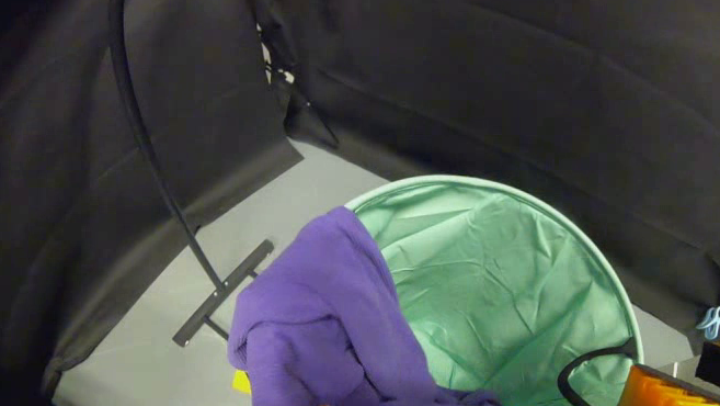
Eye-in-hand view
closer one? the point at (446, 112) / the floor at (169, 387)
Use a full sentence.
Between the point at (446, 112) and the floor at (169, 387), the one more in the foreground is the floor at (169, 387).
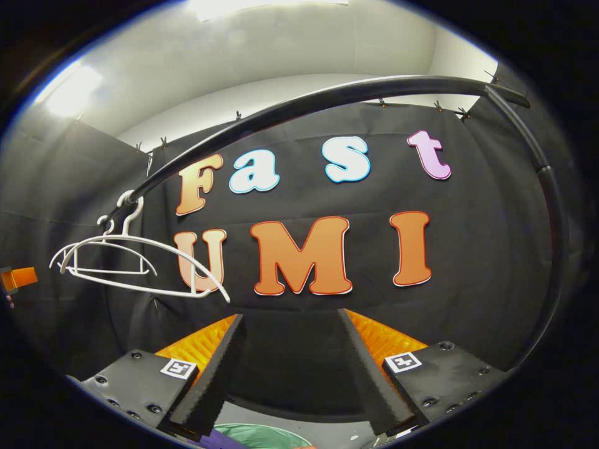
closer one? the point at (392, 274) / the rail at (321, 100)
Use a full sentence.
Between the point at (392, 274) and the rail at (321, 100), the one more in the foreground is the rail at (321, 100).
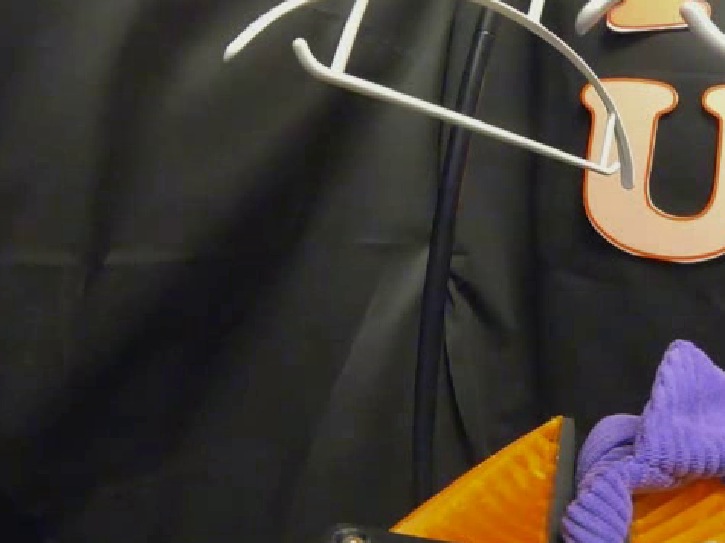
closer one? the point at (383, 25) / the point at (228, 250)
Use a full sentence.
Between the point at (383, 25) and the point at (228, 250), the one more in the foreground is the point at (228, 250).
